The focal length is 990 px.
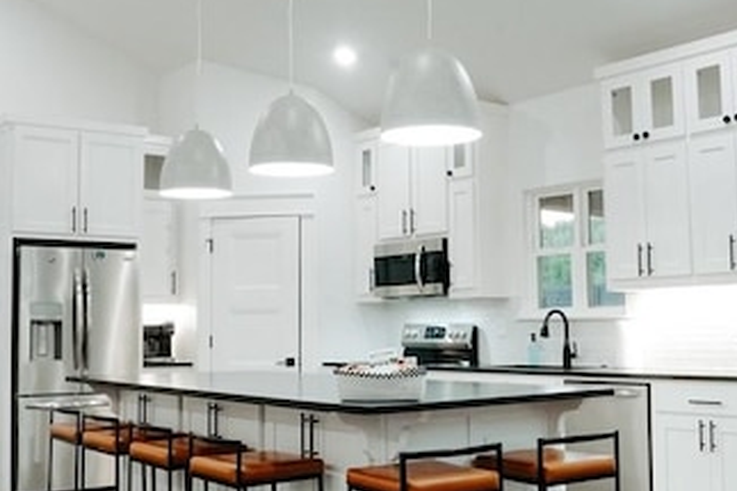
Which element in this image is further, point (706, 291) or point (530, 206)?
point (530, 206)

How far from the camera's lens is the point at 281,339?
7604 mm

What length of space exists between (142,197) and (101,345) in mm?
1208

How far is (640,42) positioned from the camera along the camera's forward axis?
5.87 metres

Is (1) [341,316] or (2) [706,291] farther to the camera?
(1) [341,316]

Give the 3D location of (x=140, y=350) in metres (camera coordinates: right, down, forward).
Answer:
(-1.71, 0.79, 7.40)

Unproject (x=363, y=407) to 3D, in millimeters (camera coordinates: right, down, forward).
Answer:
(-15, 530, 3239)

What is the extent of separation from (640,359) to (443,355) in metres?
1.52

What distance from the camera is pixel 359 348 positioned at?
7788mm

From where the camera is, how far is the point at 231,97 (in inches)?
308

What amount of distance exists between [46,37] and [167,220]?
1762 mm

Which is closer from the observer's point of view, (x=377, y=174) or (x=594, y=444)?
(x=594, y=444)

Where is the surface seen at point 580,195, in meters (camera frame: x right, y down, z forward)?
(1.42, -0.34, 6.61)

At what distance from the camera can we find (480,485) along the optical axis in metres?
3.41

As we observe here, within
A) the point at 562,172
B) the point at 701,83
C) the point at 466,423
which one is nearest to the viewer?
the point at 466,423

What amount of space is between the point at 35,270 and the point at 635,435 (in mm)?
4260

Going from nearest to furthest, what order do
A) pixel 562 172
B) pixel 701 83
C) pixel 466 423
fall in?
1. pixel 466 423
2. pixel 701 83
3. pixel 562 172

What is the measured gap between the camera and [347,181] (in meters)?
7.88

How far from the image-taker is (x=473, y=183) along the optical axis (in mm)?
6777

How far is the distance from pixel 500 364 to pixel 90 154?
340 centimetres

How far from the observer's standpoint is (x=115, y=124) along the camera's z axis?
25.8 ft

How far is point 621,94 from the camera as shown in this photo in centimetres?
586

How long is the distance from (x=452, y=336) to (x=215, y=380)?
2841mm
